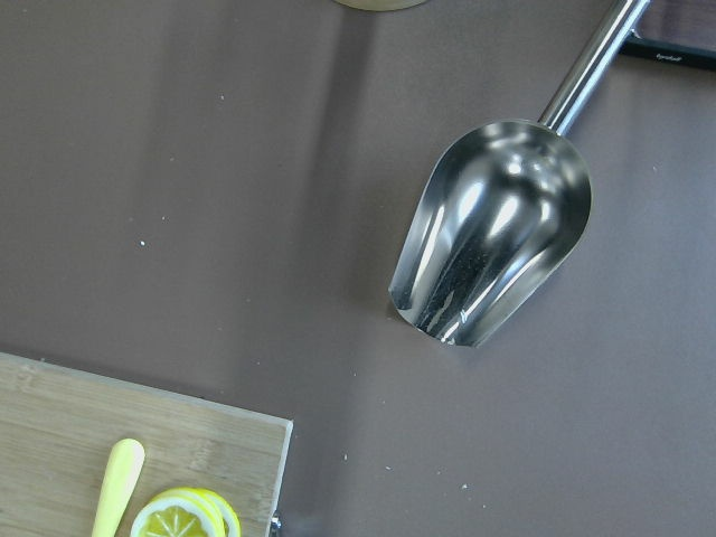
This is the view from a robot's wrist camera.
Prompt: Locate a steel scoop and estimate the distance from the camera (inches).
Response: (492, 229), 12.9 inches

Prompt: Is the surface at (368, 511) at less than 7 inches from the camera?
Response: nope

